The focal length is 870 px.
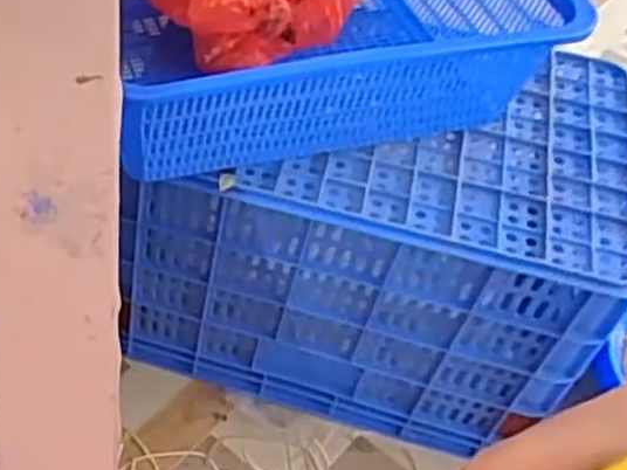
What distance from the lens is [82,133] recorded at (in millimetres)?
499

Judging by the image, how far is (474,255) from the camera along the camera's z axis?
0.97 meters

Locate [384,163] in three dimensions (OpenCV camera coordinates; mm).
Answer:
(73, -80, 1024)

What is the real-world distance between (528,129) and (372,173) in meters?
0.23

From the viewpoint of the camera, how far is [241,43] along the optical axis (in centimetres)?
101.0

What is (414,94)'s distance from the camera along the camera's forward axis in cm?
96.7

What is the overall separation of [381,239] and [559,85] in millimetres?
361

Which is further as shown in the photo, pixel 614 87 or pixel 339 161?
pixel 614 87

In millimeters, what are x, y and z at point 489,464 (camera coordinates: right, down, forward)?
(56, 76, 307)

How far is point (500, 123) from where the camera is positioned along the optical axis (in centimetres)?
110.4

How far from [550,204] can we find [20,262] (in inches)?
28.99

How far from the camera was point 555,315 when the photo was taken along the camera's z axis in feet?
3.29

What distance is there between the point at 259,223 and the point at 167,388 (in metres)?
0.33

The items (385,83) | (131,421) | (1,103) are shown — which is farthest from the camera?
(131,421)

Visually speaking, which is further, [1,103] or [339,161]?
[339,161]

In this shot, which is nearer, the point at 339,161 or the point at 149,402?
the point at 339,161

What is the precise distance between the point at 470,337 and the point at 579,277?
148 mm

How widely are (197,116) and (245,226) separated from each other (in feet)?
0.60

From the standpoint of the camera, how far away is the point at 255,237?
1.01 m

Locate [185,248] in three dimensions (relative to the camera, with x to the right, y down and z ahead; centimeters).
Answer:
(-15.3, 1.6, 104.1)

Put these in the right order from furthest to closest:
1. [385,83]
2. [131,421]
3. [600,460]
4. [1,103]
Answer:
[131,421] > [385,83] > [1,103] > [600,460]

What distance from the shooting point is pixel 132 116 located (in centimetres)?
81.9

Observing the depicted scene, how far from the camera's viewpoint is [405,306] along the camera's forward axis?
1.05m
